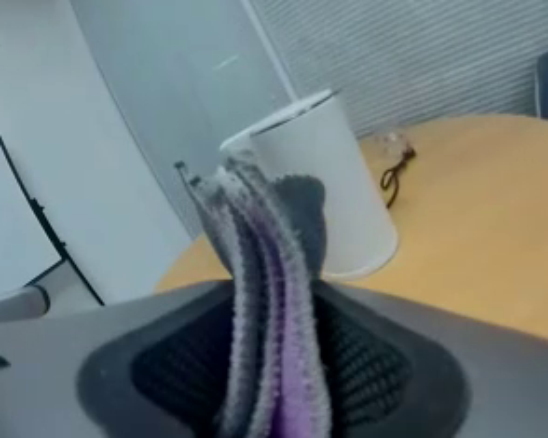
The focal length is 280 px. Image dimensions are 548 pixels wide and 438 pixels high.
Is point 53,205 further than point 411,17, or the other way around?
point 53,205

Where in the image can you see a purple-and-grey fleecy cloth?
(271, 362)

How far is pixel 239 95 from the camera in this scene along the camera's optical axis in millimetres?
1094

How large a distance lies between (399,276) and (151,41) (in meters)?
1.403

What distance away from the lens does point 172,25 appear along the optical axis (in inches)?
40.11

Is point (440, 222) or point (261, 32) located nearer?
point (440, 222)

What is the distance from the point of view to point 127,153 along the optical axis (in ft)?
5.040

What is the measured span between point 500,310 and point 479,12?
87.0cm

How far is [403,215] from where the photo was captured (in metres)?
0.485

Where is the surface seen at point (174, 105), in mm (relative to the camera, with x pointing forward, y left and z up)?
(1270, 505, 543)

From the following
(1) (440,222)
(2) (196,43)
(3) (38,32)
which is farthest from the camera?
(3) (38,32)

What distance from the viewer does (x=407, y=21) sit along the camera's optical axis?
2.247 ft

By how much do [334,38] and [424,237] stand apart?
0.761 meters

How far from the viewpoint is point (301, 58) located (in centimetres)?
90.2

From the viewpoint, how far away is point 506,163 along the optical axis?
424 millimetres

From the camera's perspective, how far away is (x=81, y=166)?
4.534 ft

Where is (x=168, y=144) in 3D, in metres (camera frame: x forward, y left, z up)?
(1.436, 0.576, 0.383)

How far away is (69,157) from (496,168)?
1.797 m
